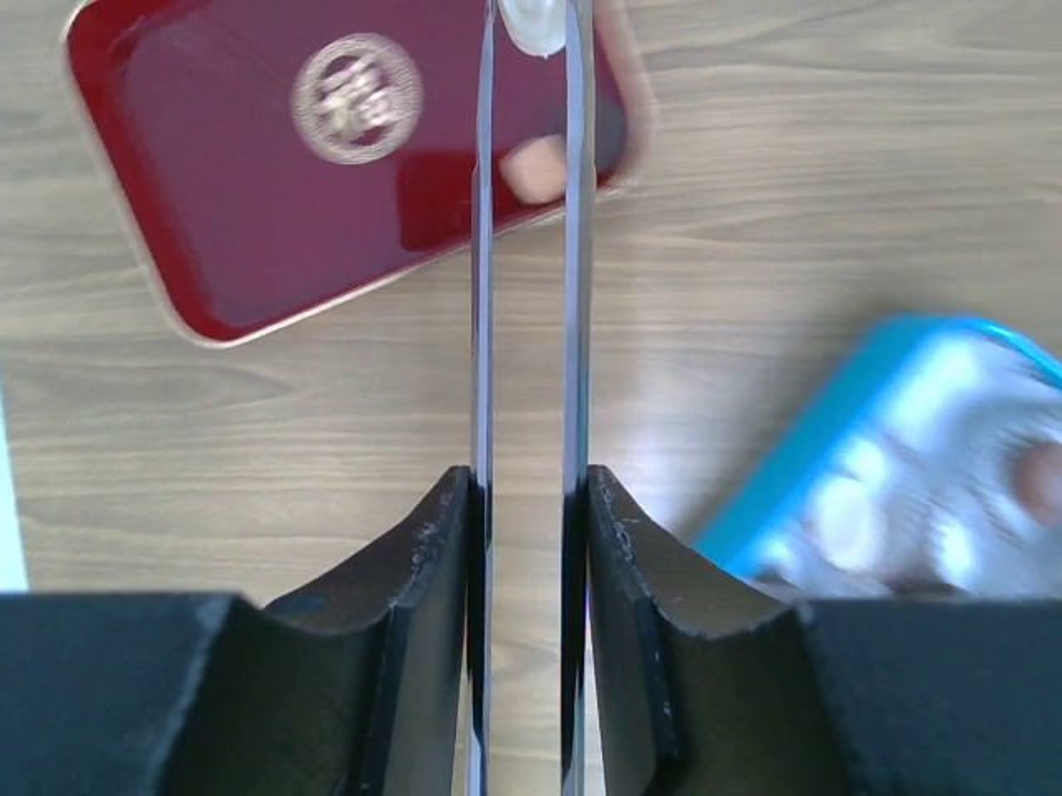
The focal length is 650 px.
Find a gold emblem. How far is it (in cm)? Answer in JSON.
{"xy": [355, 98], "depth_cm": 29.7}
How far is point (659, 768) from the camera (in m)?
0.068
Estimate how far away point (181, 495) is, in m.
0.343
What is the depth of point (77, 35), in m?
0.300
